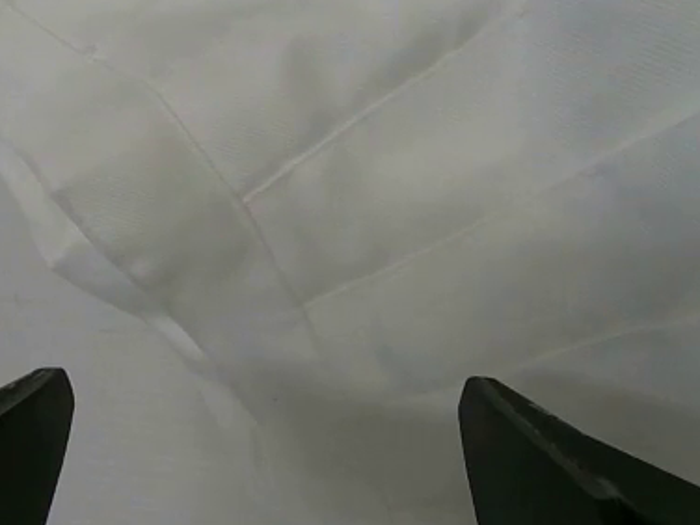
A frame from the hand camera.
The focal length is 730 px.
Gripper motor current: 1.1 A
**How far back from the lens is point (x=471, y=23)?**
Roughly 179 millimeters.

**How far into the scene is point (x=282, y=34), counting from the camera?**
That's 191 millimeters.

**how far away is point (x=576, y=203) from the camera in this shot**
181 millimeters or so.

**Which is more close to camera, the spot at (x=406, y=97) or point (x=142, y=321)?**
That's the spot at (x=406, y=97).

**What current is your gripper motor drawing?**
My gripper motor is drawing 1.1 A.

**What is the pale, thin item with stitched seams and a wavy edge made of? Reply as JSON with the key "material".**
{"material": "fabric"}

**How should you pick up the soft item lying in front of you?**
Pinch a loose fold and lift gently.

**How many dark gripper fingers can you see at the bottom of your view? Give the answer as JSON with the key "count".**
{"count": 2}

